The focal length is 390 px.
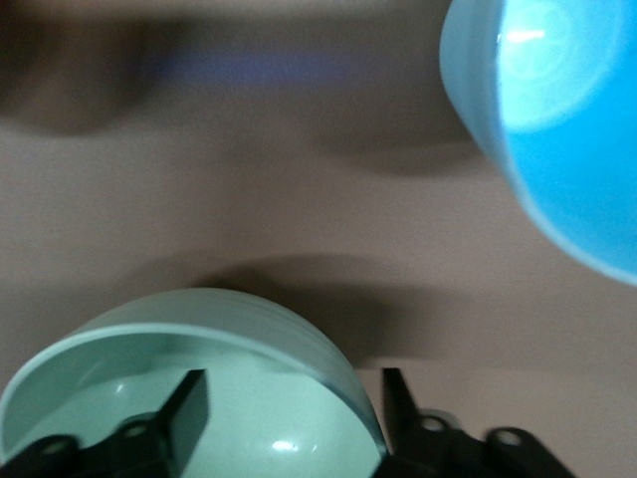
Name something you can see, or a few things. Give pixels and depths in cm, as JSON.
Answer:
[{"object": "green bowl", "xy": [249, 369], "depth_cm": 18.9}]

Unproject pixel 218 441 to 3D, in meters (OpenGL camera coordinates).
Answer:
(-0.050, -0.099, -0.187)

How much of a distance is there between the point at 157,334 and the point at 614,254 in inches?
6.69

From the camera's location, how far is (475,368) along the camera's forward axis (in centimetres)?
18.0

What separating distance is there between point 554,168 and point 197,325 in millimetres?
125

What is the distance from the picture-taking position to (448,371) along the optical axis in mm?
183

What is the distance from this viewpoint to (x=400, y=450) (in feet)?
0.308

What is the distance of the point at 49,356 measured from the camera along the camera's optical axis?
0.394 feet

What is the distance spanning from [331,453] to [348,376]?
68 mm

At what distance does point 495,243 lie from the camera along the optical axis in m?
0.155

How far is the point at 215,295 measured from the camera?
0.136m

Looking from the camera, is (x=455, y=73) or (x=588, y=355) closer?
(x=455, y=73)

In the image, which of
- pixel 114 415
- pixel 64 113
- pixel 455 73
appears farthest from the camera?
pixel 114 415

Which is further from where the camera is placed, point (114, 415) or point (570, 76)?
point (114, 415)

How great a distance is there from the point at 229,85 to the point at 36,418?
14.0cm

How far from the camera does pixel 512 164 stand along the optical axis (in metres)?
0.106

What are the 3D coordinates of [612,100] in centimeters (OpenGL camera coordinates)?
(9.8, 4.7, -12.8)

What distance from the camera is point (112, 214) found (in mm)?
161
